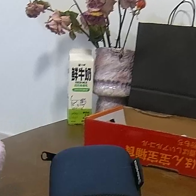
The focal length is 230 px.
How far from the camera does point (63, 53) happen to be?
34.90 inches

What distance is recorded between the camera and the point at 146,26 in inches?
24.70

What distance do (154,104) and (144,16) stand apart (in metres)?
0.322

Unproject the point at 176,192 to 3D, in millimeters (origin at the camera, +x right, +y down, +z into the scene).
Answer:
(119, 136, 301)

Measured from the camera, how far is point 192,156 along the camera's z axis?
351 mm

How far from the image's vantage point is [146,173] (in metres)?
0.361

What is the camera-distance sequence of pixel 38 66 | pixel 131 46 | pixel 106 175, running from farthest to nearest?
pixel 38 66, pixel 131 46, pixel 106 175

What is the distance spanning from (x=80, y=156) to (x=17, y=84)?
36.65 inches

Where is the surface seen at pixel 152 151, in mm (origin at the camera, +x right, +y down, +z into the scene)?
(97, 91, 380)

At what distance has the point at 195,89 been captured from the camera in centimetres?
56.8

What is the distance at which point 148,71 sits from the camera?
0.629 meters

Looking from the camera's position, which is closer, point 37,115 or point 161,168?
point 161,168

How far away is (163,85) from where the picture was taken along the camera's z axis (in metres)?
0.611

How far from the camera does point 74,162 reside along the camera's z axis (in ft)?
0.489

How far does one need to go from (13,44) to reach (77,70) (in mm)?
506

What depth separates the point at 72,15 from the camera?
0.697 meters

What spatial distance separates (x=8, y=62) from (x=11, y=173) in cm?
81.2

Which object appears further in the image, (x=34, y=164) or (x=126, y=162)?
(x=34, y=164)

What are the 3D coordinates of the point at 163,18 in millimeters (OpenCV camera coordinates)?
(212, -277, 705)

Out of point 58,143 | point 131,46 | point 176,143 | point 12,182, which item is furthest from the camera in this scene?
point 131,46

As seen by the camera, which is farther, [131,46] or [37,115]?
[37,115]

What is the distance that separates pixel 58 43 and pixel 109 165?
0.814 meters

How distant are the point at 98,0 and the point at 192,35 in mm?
265
